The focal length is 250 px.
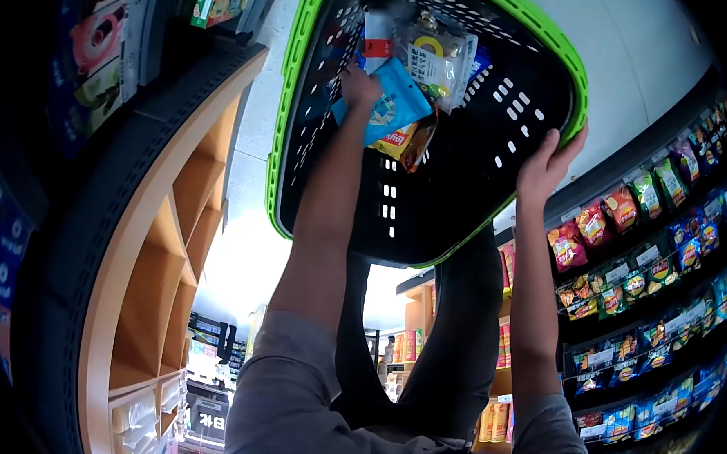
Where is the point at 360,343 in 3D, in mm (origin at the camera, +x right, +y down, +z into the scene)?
(-6, 248, 498)

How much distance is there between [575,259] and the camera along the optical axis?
74.1 centimetres

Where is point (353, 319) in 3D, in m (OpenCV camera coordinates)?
(-0.020, 0.193, 0.500)

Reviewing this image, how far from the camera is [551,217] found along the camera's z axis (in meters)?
0.839

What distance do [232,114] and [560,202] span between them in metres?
1.263

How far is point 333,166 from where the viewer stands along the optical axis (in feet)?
1.058

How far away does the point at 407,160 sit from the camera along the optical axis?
0.603 m

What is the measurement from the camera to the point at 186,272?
66.6 cm

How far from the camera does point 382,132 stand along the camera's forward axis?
22.50 inches

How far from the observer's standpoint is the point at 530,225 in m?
0.290

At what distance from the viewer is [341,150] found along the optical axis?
0.337 meters

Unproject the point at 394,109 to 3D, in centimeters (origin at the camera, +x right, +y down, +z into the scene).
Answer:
(6.9, -26.5, 52.0)

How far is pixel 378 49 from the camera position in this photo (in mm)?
443
